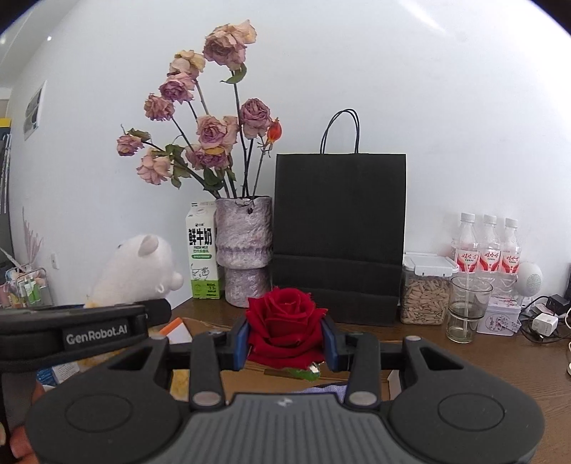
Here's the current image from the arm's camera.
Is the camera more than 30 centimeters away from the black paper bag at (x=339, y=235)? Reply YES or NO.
YES.
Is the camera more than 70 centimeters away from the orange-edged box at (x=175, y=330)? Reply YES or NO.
NO.
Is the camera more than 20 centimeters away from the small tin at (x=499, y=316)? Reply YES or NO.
YES.
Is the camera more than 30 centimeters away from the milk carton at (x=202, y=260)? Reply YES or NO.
YES.
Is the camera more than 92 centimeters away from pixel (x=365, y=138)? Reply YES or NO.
NO.
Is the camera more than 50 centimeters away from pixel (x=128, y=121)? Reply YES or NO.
YES.
